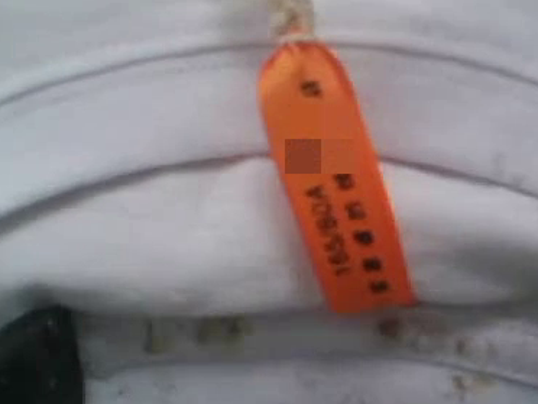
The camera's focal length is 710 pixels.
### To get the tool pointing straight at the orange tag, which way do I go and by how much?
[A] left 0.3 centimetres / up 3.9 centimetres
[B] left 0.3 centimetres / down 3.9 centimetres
[A]

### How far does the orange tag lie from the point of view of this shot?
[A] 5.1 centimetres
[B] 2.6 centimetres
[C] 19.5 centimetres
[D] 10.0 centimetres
[D]

